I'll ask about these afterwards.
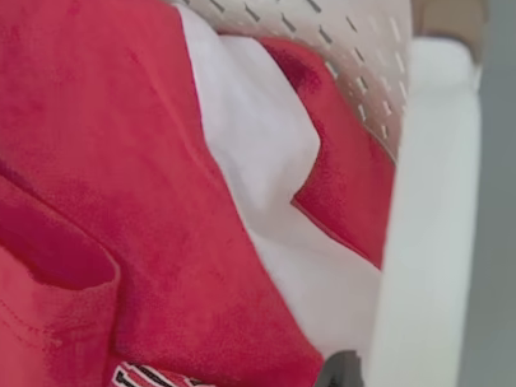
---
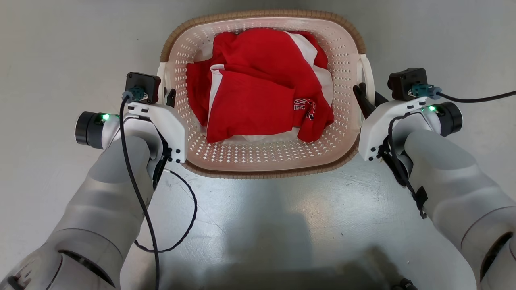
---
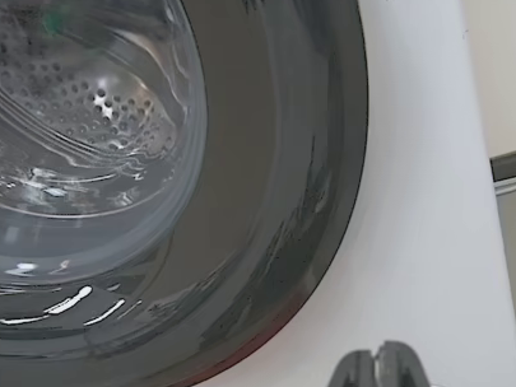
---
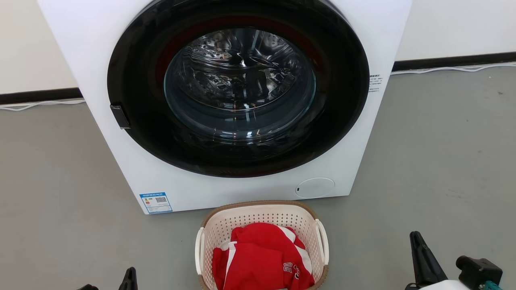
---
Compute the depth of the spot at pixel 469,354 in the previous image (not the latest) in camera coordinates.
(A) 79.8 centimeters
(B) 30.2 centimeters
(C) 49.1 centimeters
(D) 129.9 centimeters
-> C
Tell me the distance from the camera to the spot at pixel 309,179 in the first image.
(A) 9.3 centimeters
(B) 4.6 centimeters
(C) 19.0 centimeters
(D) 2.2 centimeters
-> C
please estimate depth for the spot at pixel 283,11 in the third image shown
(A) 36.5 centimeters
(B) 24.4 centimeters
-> A
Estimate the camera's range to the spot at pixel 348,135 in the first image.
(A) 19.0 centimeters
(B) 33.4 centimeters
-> A
